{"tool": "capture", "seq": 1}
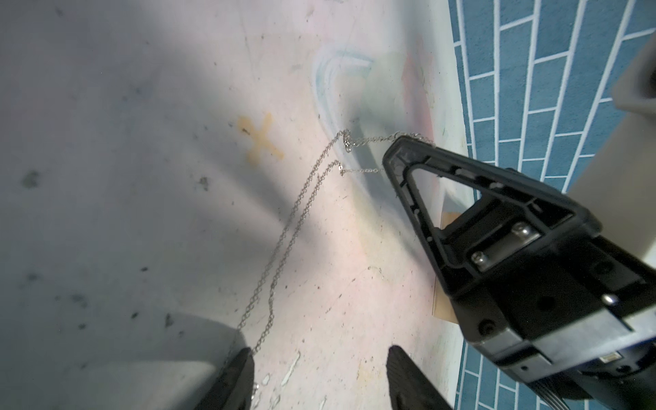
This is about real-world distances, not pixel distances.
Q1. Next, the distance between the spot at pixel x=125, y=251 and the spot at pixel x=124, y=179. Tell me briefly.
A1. Roughly 1.8 centimeters.

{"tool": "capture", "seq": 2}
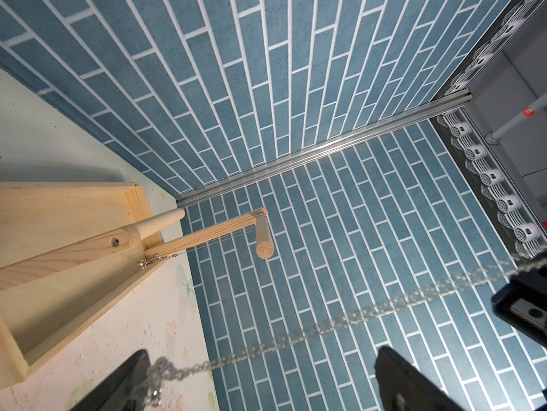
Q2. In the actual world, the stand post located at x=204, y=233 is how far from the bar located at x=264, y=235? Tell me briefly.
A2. Just about 18.7 centimeters.

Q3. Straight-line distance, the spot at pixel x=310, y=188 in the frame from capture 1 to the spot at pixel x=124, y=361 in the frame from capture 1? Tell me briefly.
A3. Close to 9.0 centimeters.

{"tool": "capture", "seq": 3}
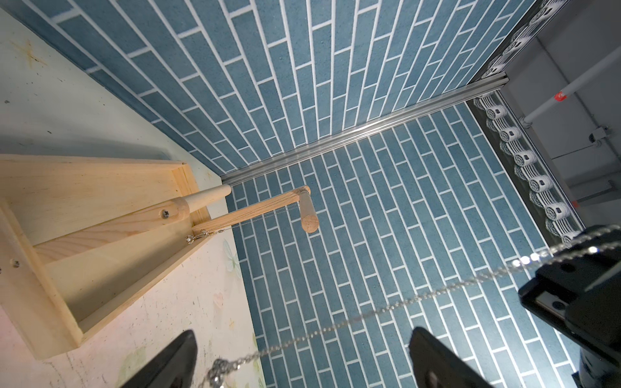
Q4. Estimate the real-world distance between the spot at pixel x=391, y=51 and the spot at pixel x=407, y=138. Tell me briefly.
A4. Best guess: 28.6 centimeters.

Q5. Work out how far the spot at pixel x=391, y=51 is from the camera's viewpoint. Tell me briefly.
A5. Roughly 46.7 centimeters.

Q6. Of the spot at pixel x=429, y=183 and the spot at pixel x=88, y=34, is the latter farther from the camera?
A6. No

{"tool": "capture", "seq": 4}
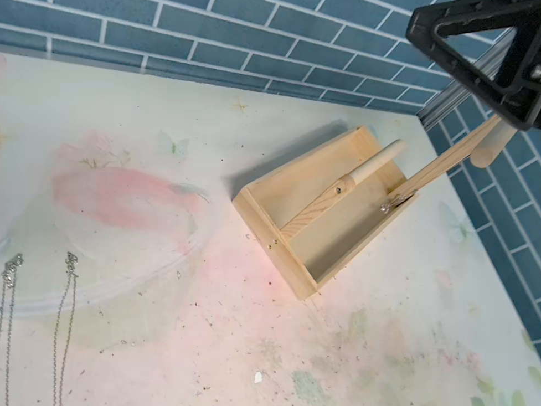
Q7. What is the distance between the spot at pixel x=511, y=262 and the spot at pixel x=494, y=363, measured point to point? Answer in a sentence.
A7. It comes to 21.8 centimeters.

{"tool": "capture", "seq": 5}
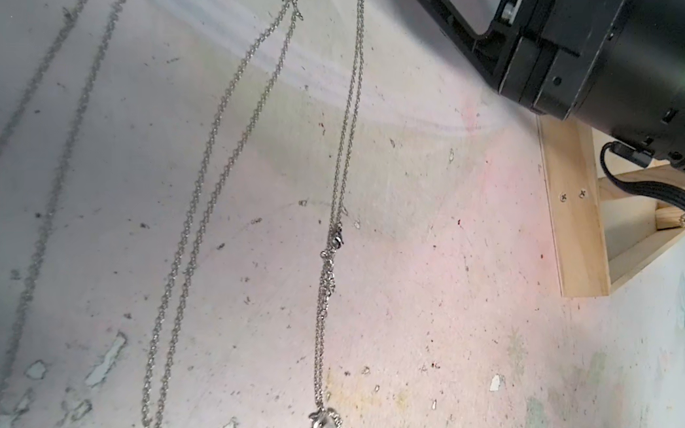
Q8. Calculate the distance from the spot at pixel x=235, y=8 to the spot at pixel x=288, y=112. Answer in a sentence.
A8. My estimate is 3.8 centimeters.

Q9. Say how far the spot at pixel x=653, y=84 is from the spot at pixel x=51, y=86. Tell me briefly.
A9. ~19.8 centimeters

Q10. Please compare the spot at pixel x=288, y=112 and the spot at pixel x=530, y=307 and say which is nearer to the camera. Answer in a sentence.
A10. The spot at pixel x=288, y=112 is nearer the lens.

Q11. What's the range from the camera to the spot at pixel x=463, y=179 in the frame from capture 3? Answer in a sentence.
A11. I'd say 64.6 centimeters.

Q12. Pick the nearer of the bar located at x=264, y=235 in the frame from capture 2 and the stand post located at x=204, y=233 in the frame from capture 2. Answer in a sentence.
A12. That's the bar.

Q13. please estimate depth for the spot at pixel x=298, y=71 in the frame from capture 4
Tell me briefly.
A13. Close to 65.1 centimeters.

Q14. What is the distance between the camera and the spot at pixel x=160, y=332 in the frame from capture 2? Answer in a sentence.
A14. The depth is 40.3 centimeters.

